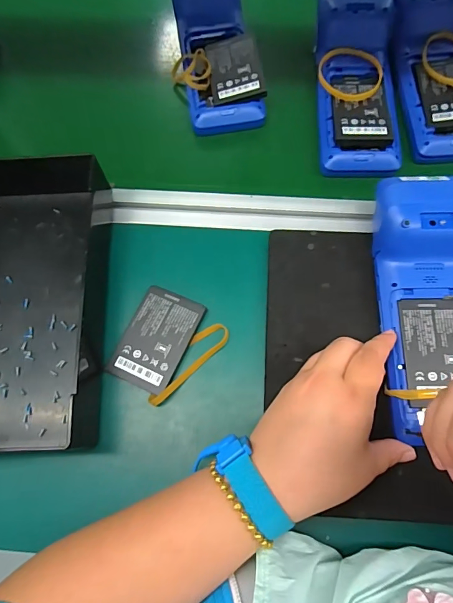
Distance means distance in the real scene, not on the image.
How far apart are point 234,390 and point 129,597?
16.2cm

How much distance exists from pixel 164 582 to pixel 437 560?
0.18 metres

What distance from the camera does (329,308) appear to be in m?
0.34

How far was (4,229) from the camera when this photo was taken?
0.40 meters

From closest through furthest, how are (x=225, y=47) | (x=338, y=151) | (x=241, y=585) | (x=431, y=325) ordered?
(x=241, y=585) → (x=431, y=325) → (x=338, y=151) → (x=225, y=47)

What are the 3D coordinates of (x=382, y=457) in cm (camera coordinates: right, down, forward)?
(11.3, 11.3, 26.4)

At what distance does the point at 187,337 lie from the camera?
0.34m

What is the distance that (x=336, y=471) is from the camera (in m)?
0.23

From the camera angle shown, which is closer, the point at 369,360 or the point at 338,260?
the point at 369,360

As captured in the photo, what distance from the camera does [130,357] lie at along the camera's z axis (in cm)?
33.8

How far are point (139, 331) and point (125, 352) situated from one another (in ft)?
0.07

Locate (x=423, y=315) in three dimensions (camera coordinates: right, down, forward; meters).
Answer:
(0.165, 0.012, 0.312)

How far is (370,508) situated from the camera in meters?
0.28

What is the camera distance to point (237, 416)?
0.33 m

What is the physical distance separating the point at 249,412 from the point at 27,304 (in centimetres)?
23.0

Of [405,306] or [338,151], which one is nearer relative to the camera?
[405,306]

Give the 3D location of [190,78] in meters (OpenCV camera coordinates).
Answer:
(-0.039, -0.242, 0.434)

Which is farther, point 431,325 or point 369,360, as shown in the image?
point 431,325

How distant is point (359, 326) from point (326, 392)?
0.10m

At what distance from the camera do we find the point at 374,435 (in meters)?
0.29

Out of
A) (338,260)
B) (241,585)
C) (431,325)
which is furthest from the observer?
(338,260)

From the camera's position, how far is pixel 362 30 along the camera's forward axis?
42.7 cm

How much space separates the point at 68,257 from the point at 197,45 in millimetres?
286
